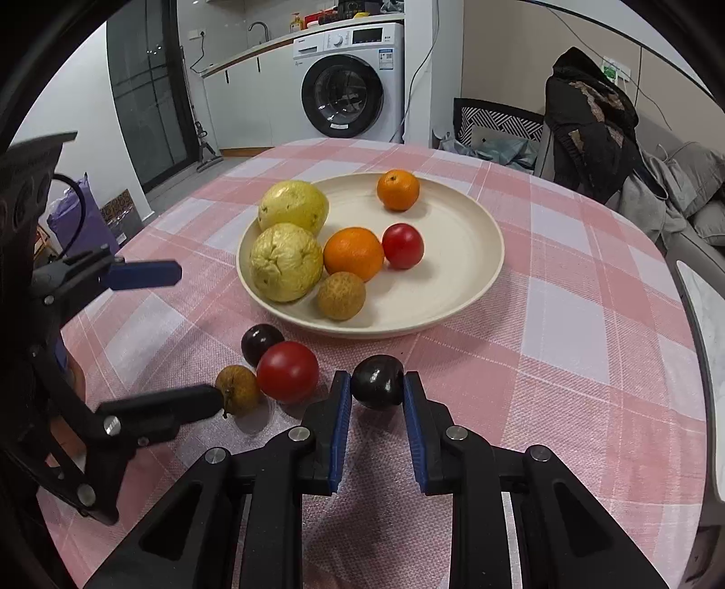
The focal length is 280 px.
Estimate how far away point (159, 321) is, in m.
0.174
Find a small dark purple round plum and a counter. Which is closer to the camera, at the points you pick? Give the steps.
Small dark purple round plum: at (377, 382), depth ≈ 11.3 cm
Counter: at (566, 344), depth ≈ 15.2 cm
Comparison: 11.3 < 15.2
Closer: small dark purple round plum
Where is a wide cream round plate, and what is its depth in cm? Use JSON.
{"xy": [480, 271], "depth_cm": 17.9}
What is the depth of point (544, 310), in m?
0.170
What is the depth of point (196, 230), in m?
0.261
